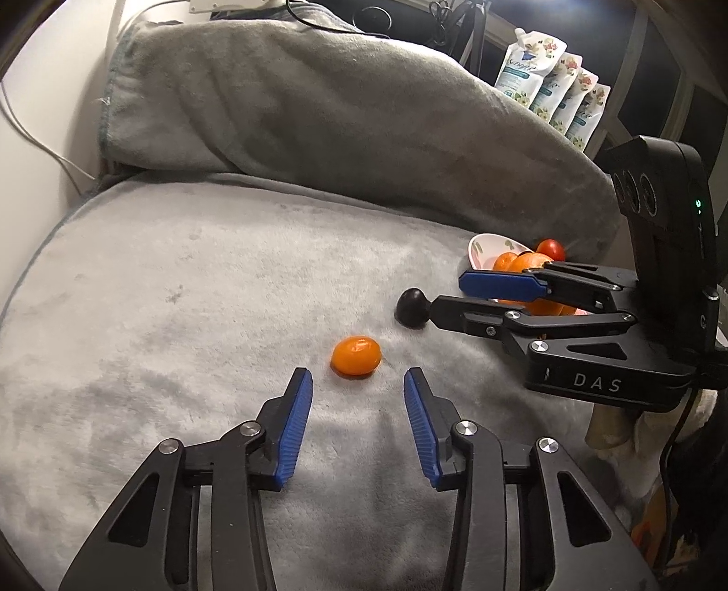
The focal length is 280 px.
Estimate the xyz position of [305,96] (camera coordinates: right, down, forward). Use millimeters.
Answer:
(-56, -195, 221)

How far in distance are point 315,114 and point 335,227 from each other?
121mm

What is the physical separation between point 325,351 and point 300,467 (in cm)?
7.4

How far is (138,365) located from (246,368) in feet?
0.22

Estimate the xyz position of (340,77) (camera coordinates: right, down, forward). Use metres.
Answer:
(-0.021, -0.211, 0.210)

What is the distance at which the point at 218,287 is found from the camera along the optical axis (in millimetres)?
179

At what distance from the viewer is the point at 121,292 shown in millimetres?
145

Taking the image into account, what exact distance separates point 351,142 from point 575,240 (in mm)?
432

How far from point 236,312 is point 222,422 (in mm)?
75

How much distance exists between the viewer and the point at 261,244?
22.0 centimetres

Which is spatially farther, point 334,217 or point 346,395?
point 334,217

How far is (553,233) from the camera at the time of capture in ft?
1.29

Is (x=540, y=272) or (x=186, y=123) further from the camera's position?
(x=186, y=123)

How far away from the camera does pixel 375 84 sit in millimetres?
219

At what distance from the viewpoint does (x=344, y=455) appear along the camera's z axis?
0.417 feet

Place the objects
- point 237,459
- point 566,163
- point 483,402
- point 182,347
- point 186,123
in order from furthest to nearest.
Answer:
point 566,163 > point 186,123 > point 483,402 > point 182,347 > point 237,459

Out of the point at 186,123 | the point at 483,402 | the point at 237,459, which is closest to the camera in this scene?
the point at 237,459

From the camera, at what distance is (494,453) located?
6.5cm

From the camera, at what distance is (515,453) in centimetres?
6.5

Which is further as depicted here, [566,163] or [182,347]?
[566,163]

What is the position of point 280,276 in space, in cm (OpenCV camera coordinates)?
(-6.2, -1.5, 20.4)

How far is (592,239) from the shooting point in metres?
0.41

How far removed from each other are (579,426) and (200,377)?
29.6 centimetres
